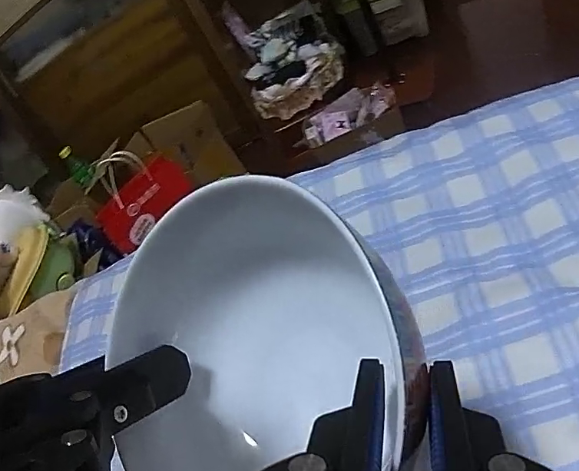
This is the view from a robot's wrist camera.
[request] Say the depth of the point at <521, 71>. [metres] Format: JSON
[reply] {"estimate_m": 1.195}
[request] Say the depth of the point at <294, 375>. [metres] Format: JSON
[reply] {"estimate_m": 0.163}
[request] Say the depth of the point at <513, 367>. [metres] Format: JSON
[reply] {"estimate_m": 0.261}
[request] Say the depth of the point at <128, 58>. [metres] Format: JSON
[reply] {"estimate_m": 1.352}
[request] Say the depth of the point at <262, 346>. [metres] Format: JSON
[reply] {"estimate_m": 0.168}
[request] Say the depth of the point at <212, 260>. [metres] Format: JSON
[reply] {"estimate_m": 0.159}
